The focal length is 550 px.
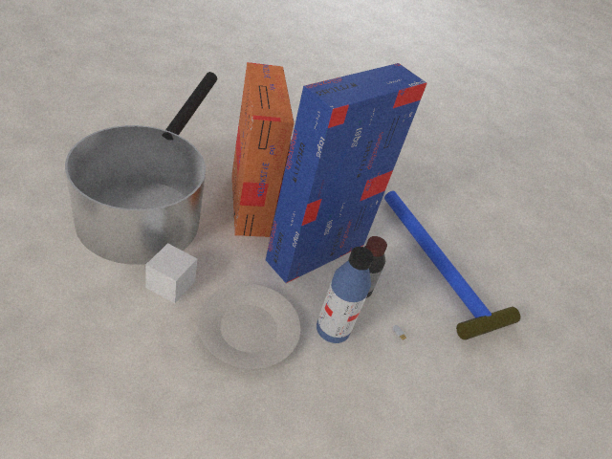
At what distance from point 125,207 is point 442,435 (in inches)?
23.50

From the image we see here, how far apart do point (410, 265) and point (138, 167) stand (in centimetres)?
49.6

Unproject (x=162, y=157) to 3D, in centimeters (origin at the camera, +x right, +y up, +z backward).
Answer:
(-24.2, 12.1, -93.2)

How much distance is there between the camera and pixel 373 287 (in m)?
0.869

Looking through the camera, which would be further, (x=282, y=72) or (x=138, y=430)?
(x=282, y=72)

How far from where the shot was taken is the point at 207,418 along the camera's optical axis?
689mm

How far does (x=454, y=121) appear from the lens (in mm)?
1337

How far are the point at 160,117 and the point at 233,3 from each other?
618 mm

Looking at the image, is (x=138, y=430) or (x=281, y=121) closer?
(x=138, y=430)

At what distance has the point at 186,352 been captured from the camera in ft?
2.458

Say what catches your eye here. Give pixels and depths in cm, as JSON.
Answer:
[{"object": "bottle", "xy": [345, 296], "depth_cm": 73.6}, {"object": "hammer", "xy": [454, 278], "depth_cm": 92.0}, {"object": "box", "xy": [339, 165], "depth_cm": 74.3}]

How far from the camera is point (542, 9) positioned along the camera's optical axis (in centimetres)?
206.5

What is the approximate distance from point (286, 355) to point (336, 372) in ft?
0.247

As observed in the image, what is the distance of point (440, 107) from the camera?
137.3 cm

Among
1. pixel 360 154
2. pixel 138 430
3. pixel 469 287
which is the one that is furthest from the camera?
pixel 469 287

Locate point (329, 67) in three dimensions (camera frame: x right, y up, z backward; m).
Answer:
(0.059, 0.411, -1.408)

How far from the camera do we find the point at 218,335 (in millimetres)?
770

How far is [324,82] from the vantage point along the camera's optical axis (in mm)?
692
